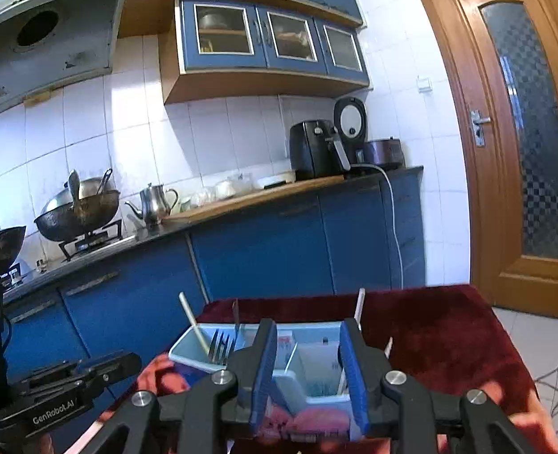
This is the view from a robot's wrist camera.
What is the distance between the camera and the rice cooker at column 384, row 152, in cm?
128.0
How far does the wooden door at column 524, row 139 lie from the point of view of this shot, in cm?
81.2
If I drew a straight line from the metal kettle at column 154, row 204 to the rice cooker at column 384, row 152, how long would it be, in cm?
109.1
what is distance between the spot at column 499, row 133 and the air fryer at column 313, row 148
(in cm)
90.2
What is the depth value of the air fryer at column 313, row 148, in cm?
118.0
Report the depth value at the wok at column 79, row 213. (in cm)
61.1
